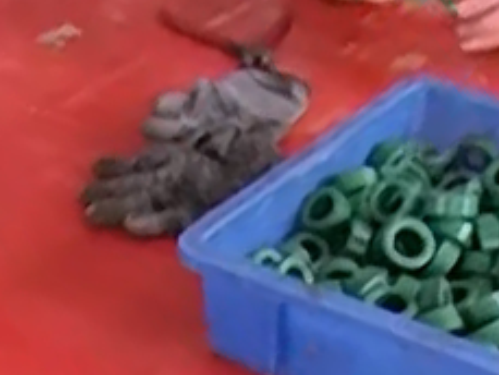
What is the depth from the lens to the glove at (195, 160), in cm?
96.5
